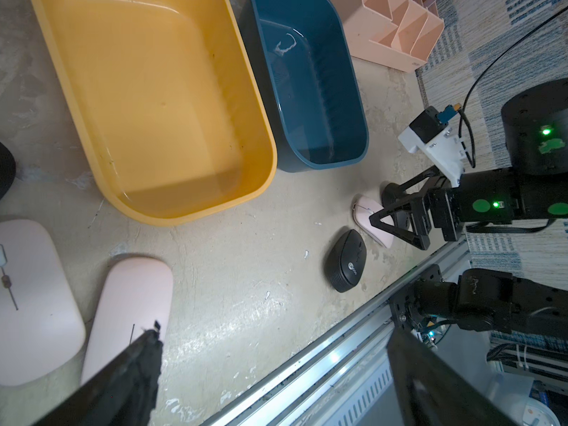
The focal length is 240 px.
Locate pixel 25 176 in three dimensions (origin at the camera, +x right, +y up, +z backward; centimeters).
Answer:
(-21.1, 2.8, -19.1)

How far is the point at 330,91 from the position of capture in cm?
39.7

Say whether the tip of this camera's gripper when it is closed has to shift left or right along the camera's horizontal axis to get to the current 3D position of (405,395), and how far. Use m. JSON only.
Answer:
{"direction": "right", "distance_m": 0.041}

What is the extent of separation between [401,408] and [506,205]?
277 millimetres

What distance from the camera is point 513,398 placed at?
536 millimetres

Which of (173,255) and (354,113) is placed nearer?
(173,255)

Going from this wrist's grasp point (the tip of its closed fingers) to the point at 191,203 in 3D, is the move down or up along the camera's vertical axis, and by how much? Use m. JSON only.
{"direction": "up", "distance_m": 0.058}

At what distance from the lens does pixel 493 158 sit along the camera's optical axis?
1.906 ft

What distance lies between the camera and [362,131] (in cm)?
36.5

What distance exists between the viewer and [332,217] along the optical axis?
383mm

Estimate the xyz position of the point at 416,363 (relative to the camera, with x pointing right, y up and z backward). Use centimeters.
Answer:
(4.3, -4.6, -7.9)

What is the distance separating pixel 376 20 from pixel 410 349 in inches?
17.70

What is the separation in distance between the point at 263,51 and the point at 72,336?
1.009ft

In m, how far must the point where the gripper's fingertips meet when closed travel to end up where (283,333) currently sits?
0.231

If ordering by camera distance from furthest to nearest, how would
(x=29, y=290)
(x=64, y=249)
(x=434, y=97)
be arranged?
(x=434, y=97) → (x=64, y=249) → (x=29, y=290)

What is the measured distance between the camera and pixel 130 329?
8.38 inches

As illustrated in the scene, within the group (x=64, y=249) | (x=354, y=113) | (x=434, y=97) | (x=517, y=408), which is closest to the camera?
(x=64, y=249)

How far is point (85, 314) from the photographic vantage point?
20.2cm

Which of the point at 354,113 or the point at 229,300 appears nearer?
the point at 229,300

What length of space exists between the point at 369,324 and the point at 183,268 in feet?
1.024

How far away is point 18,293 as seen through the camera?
0.176 m

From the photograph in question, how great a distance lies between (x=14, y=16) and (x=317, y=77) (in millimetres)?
359

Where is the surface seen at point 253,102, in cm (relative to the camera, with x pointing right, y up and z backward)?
(-3.3, 11.1, -25.2)

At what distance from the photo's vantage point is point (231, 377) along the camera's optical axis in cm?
26.3

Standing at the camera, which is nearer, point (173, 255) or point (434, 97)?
point (173, 255)

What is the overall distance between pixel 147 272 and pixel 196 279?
0.162 feet

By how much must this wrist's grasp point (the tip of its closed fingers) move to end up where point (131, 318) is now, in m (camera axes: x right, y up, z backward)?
(-0.135, -0.040, -0.116)
